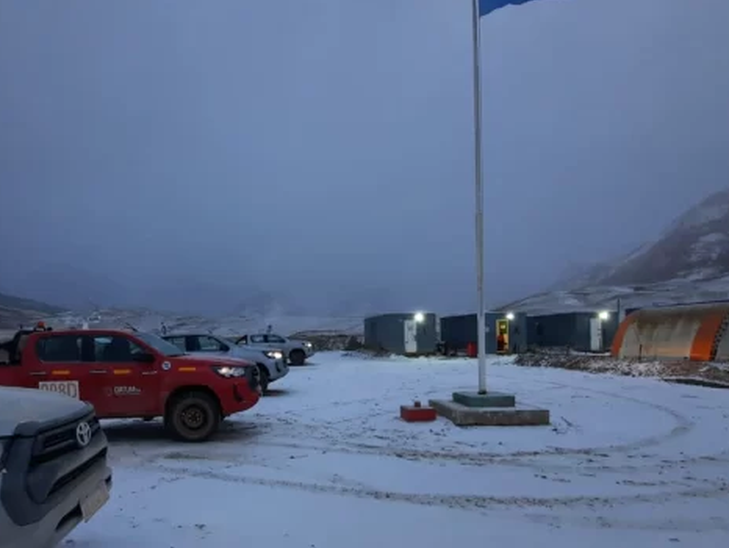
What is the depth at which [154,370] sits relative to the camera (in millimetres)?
7232

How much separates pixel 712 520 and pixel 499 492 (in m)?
1.73

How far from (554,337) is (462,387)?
23910mm

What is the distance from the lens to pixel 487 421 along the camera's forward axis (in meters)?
8.84

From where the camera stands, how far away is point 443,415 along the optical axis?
9671mm

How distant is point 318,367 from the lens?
2368 centimetres

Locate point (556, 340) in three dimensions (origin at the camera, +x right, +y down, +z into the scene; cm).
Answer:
(1230, 462, 3603)

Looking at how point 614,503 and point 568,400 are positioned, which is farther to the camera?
point 568,400

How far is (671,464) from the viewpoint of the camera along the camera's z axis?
22.0 feet

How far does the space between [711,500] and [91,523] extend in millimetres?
5801

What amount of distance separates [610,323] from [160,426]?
30962mm

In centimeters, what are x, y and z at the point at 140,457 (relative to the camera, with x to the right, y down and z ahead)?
(-294, 242, 632)

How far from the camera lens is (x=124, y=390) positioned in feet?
23.3

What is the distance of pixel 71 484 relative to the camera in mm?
2673

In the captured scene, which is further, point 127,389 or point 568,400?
point 568,400

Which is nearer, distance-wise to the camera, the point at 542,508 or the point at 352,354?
the point at 542,508

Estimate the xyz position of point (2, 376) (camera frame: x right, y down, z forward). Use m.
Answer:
(-5.12, 1.45, 6.67)

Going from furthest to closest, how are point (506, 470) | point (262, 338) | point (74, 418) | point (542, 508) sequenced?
point (262, 338) → point (506, 470) → point (542, 508) → point (74, 418)

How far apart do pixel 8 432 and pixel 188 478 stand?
3528mm

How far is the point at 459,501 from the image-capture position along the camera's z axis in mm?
4993

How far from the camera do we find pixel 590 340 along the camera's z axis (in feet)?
111

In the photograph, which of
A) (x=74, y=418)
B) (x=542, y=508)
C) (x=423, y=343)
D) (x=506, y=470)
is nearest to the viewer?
(x=74, y=418)

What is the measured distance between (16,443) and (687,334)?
2079cm
